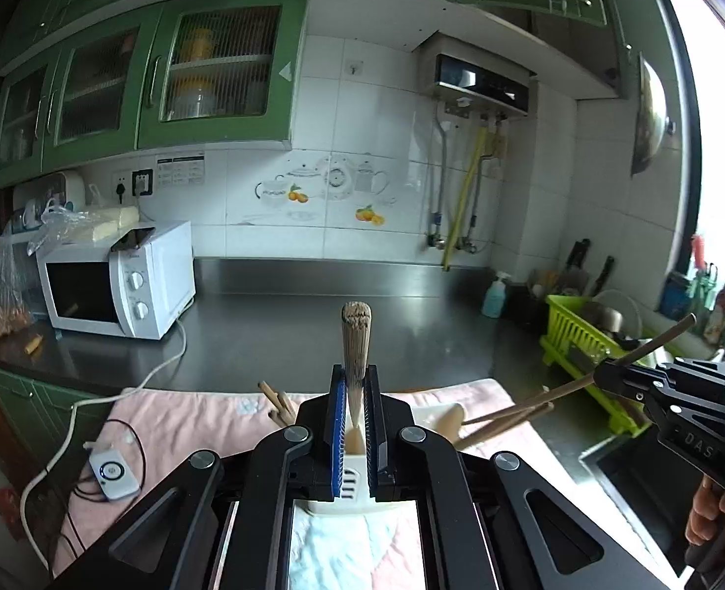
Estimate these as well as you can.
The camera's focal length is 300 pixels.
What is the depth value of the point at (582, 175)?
About 33.5in
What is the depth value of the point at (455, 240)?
About 42.4in
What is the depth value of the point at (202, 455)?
About 2.6in
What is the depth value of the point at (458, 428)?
About 13.5in
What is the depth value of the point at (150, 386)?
About 19.0in
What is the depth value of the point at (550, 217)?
About 37.5in
